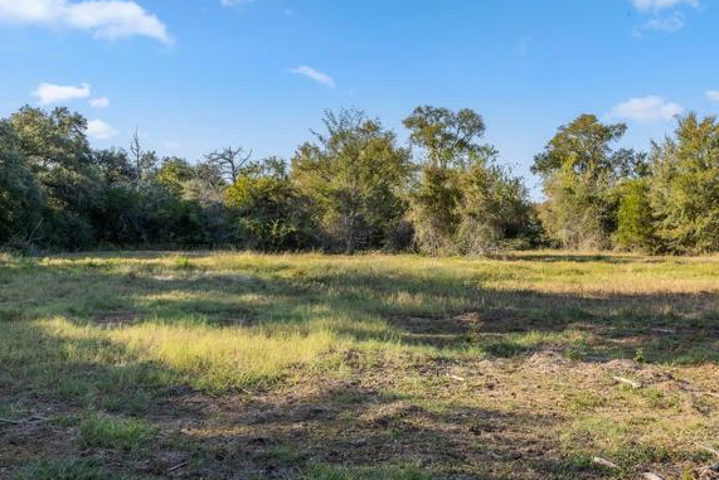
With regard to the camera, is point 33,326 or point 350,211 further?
point 350,211

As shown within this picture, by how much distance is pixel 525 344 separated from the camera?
9363mm

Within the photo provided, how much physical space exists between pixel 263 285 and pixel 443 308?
5.82 meters

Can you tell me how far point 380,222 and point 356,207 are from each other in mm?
1800

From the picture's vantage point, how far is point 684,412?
19.1 ft

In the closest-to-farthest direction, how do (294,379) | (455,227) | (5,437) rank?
(5,437)
(294,379)
(455,227)

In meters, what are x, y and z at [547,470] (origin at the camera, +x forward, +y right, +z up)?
(4.25, 1.34, -1.65)

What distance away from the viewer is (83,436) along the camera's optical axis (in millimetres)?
4772

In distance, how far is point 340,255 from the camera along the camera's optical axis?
103ft

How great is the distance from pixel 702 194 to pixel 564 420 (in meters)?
33.2

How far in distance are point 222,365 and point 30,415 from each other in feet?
7.03

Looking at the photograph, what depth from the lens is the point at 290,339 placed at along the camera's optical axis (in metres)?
8.80

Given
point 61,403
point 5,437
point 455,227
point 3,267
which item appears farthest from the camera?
point 455,227

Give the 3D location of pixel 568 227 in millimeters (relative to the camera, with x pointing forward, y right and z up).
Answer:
(40550, 14281, 861)

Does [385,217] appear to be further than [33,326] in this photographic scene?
Yes

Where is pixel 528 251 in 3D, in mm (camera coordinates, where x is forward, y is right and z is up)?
(36966, 10502, -705)

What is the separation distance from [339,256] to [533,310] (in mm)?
17259

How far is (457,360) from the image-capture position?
813 cm

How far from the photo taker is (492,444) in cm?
478

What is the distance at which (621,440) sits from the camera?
4844mm

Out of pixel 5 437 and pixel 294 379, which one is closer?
pixel 5 437

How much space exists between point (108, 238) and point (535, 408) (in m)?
36.2

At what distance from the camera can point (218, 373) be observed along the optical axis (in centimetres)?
683
